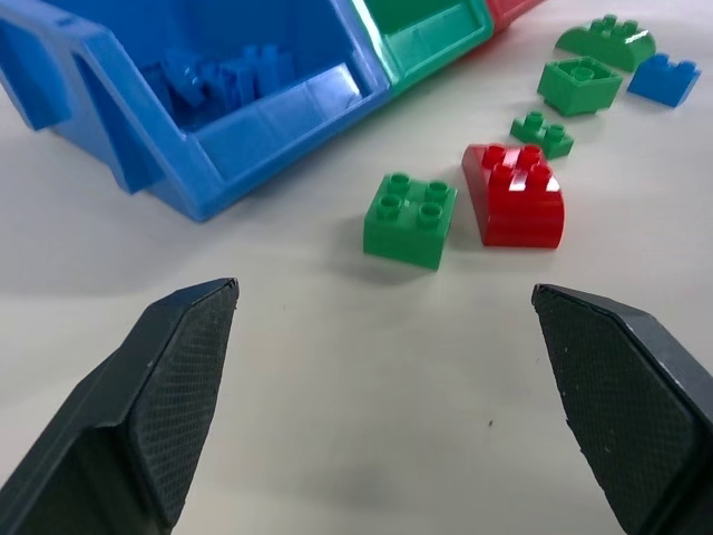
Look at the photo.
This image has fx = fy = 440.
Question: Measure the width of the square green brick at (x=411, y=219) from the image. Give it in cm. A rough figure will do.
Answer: approximately 3 cm

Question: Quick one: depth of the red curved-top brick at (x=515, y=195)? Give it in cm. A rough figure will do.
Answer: approximately 18 cm

